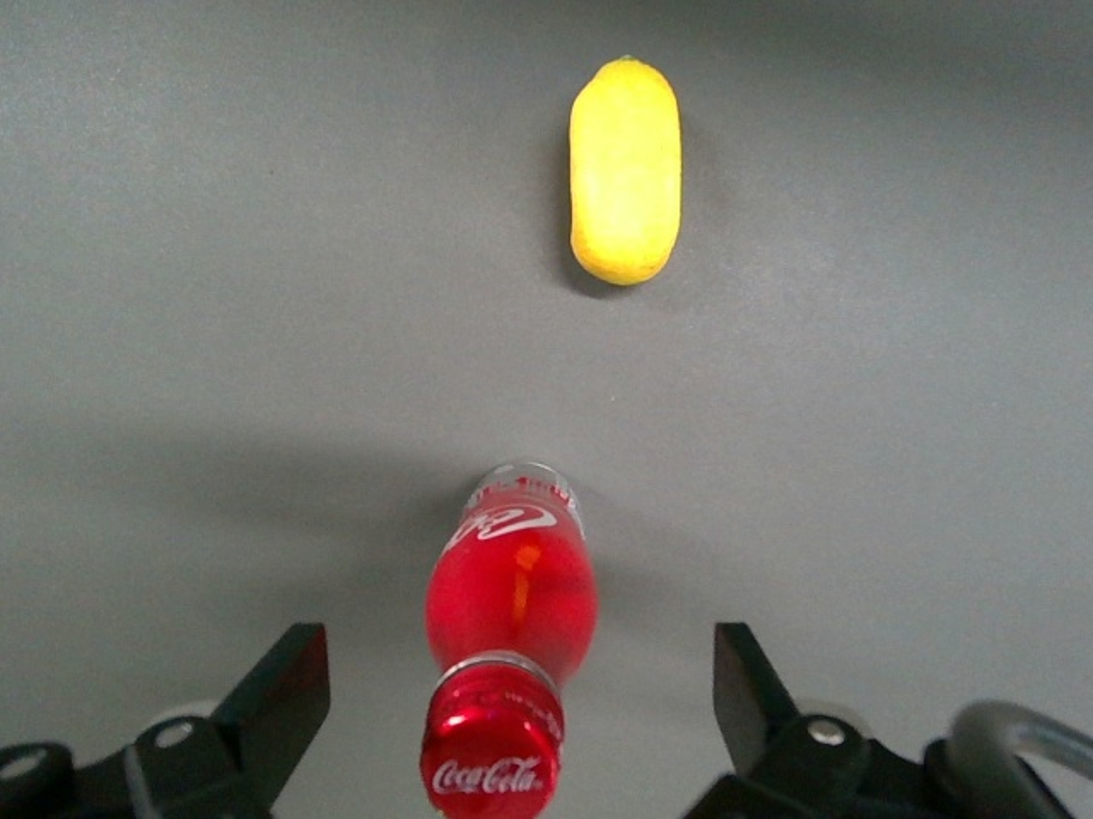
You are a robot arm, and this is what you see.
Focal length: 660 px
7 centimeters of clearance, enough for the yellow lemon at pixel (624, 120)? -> yes
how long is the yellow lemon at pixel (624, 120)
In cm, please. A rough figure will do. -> 8 centimeters
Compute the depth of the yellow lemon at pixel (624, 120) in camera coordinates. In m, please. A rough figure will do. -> 0.23 meters
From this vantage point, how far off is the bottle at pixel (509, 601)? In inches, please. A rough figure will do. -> 7 inches
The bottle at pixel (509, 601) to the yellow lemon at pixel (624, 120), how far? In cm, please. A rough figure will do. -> 17 centimeters
